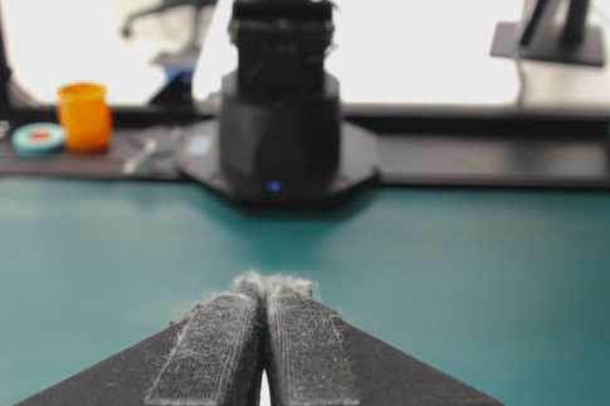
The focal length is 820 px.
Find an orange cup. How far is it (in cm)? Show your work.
Position in the image: (84, 115)
Endpoints: (59, 118), (111, 115)
Apparent span = sqrt((111 - 59)^2 + (118 - 115)^2) = 52 px
Actual span: about 5.5 cm
Distance from the camera = focal length * actual span / apparent span = 820 * 5.5 / 52 = 86.7 cm
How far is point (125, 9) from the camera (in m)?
1.444
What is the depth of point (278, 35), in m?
0.711
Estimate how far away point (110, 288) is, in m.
0.668
